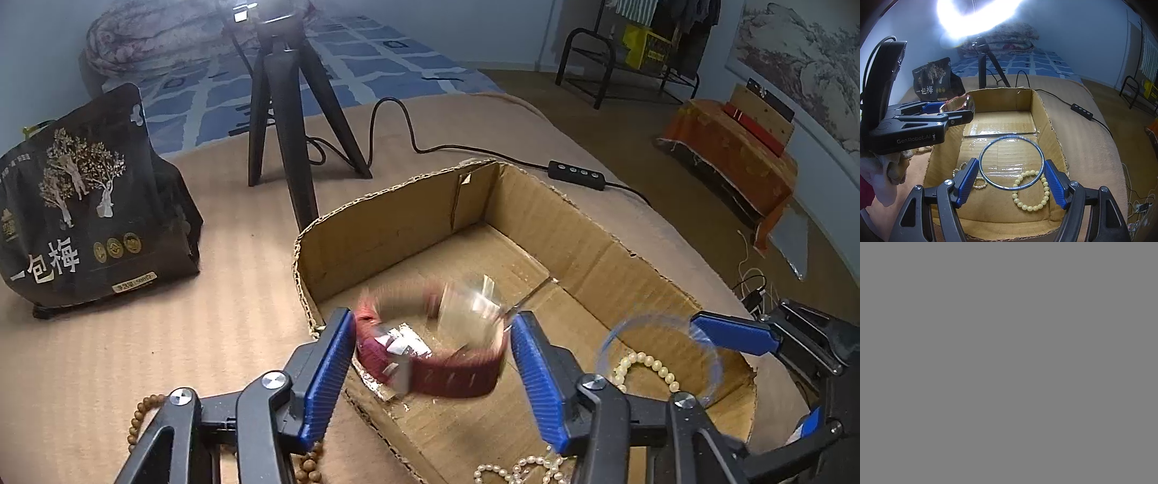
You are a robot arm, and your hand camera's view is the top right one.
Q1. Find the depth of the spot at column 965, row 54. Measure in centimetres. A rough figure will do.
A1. Somewhere near 92 cm.

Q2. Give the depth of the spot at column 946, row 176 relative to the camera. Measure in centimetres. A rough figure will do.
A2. It's roughly 16 cm from the lens.

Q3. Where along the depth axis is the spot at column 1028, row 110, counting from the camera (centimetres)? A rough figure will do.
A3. 28 cm.

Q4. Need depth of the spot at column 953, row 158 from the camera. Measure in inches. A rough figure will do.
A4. Roughly 7 in from the viewpoint.

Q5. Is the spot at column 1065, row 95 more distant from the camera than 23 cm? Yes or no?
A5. yes

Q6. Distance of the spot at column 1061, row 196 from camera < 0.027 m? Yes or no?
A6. no

